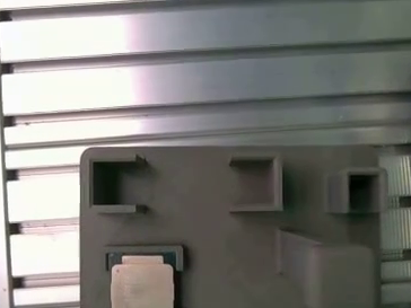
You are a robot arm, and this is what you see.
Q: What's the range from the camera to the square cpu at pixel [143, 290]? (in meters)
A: 0.302
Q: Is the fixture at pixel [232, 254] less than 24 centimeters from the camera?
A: Nope.
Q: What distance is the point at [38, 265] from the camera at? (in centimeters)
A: 32.6
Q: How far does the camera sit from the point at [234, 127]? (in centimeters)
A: 33.6
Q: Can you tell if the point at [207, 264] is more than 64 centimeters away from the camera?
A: Nope.
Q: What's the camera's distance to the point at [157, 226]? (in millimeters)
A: 322
